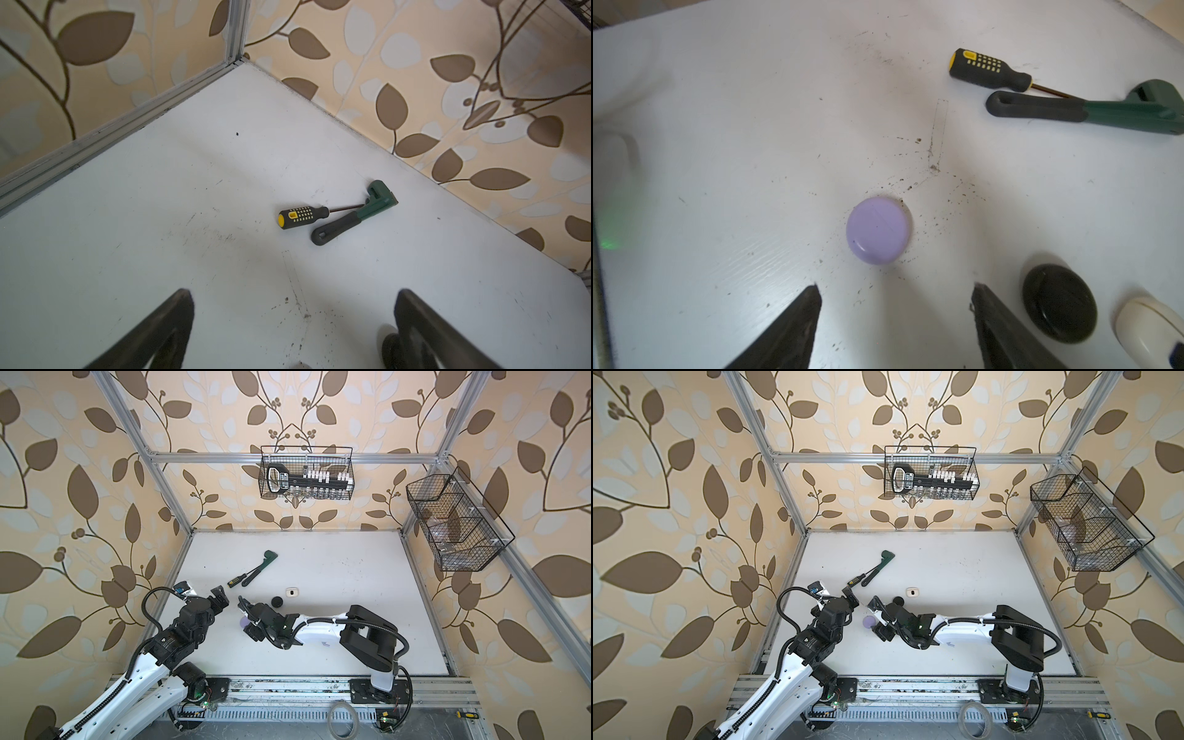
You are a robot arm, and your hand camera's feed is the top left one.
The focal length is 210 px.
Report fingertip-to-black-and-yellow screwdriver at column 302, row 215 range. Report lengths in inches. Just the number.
8.7
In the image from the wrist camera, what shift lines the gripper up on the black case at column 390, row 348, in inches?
5.0 right, then 8.4 down
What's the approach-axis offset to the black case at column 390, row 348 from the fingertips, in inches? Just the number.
3.5
